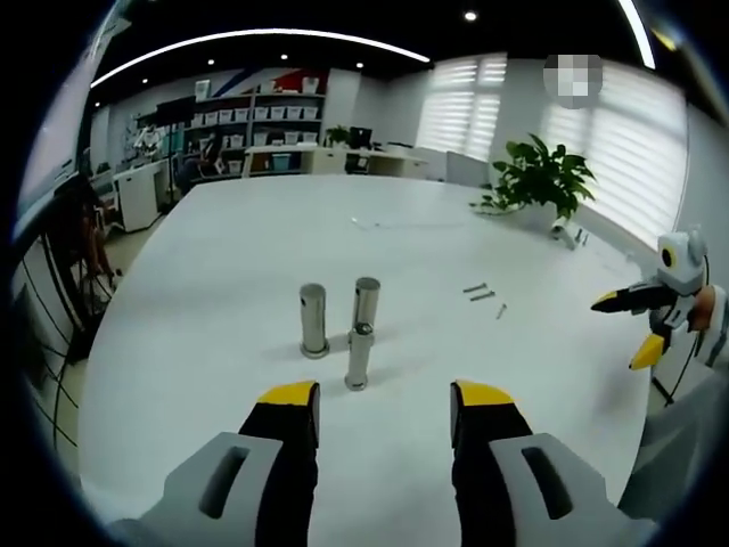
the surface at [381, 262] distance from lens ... 35.6 cm.
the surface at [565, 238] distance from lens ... 70.1 cm.
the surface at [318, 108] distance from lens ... 386.1 cm.
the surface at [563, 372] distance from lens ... 21.0 cm.
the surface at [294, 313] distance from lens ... 23.7 cm.
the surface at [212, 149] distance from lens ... 259.5 cm.
